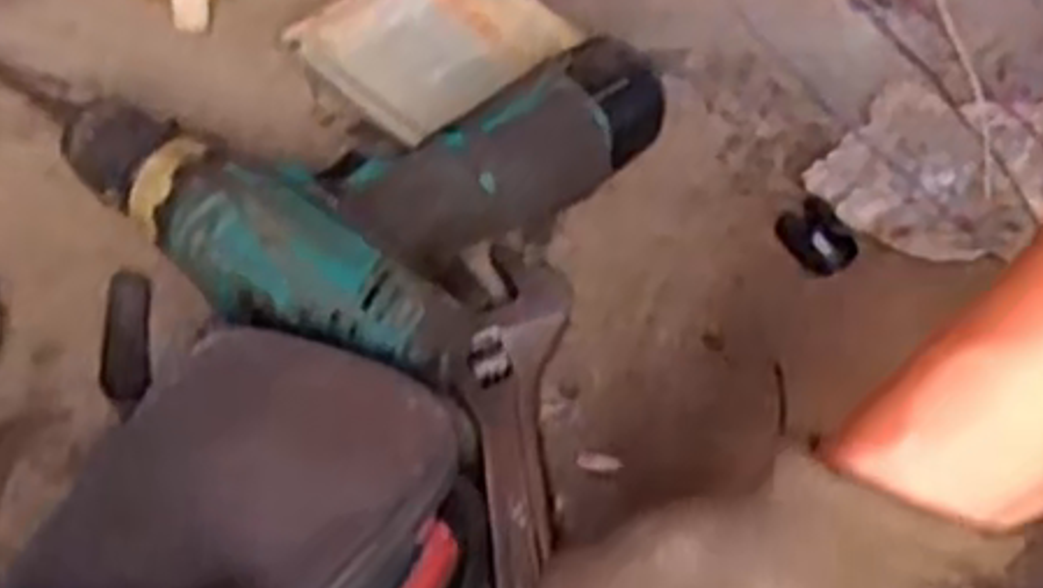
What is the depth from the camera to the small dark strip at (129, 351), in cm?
55.9
